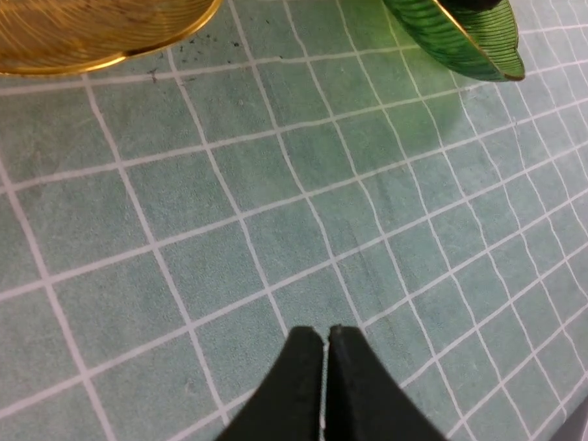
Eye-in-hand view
What is the direct line distance between the spot at column 503, row 302 and the spot at column 384, row 311, in inches? 4.6
What is the direct line distance between the spot at column 519, row 371 and the spot at column 520, row 391, in inches? 0.5
What is the direct line distance between the spot at column 364, row 305 and the spot at column 217, row 236, in inches? 3.9
Please determine whether the spot at column 364, row 305 is closer to the camera than the spot at column 520, row 391. (yes/no) yes
Tell me how far into the scene the spot at column 217, row 236 sits, measured from the camera. I need it in inches. 11.2
Please report the distance between the lens and the spot at column 421, row 324. I need it in inches. 13.9
Work out how far the spot at column 519, row 371 is from the camera's viewpoint. I need it in inches. 15.6
